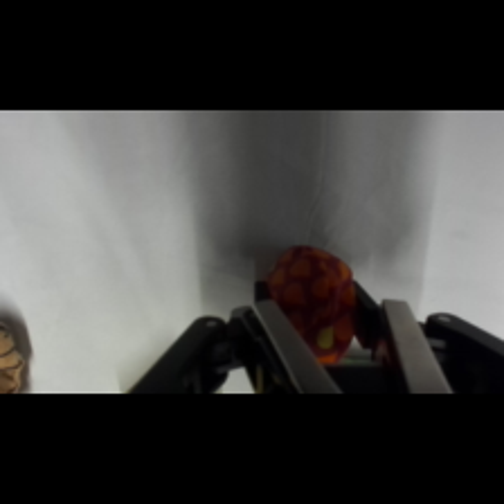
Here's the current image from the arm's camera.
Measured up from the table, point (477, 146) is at 0.00 meters.
